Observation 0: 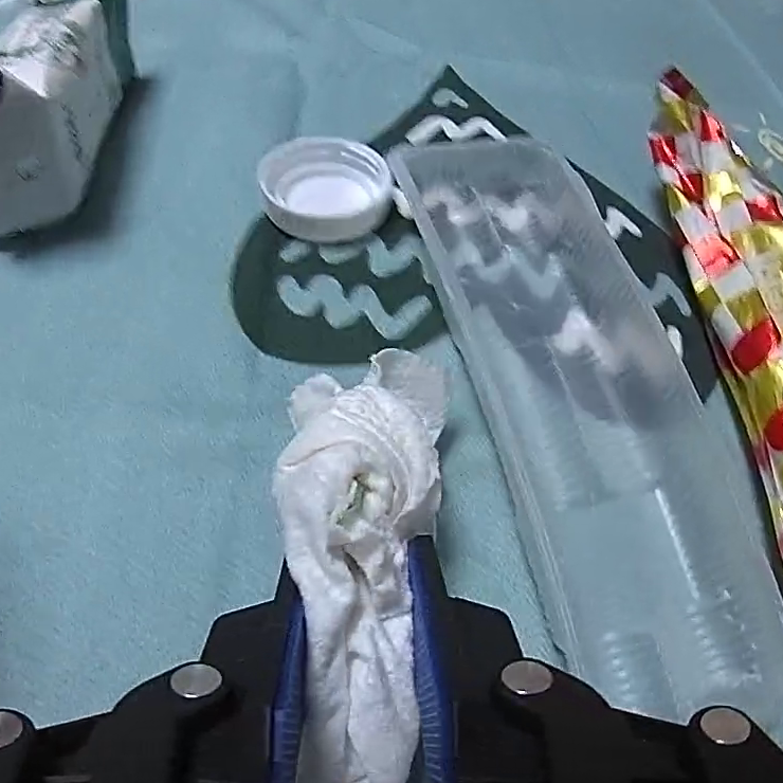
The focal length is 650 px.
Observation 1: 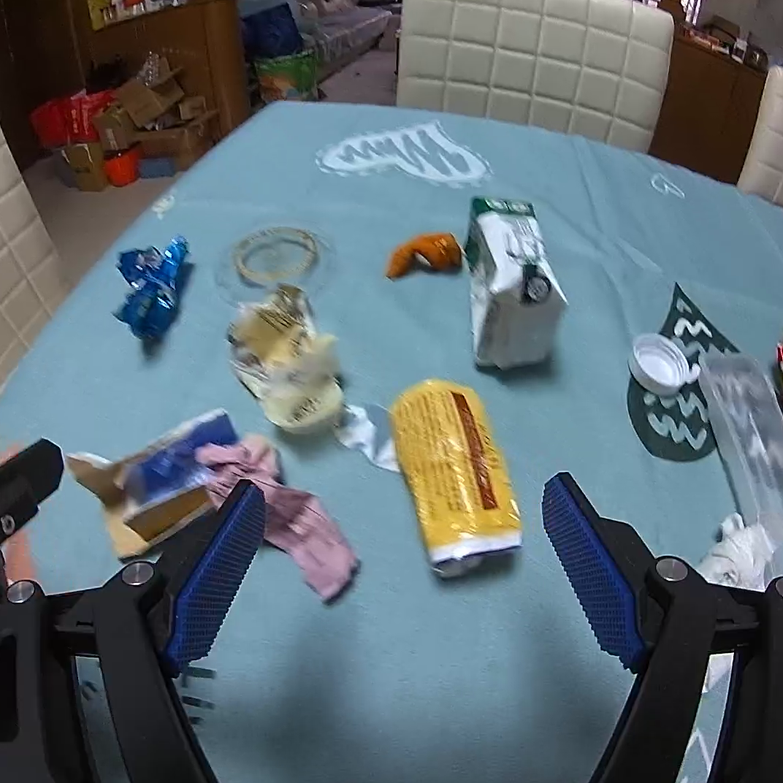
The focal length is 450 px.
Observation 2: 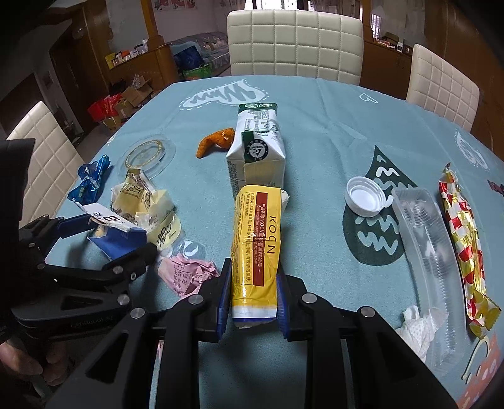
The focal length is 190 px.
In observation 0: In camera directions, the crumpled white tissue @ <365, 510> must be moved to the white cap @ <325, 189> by 1 centimetre left, 8 centimetres up and 9 centimetres forward.
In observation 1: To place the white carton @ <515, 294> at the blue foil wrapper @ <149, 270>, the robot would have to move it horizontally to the left in the image.
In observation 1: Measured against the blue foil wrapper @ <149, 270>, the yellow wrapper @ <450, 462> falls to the right in the image.
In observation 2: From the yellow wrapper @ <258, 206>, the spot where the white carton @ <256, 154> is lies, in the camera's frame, 0 centimetres left, 3 centimetres up and 0 centimetres forward.
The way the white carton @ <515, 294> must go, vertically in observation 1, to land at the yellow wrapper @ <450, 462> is down.
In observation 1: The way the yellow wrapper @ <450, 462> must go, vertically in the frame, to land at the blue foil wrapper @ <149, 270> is up.
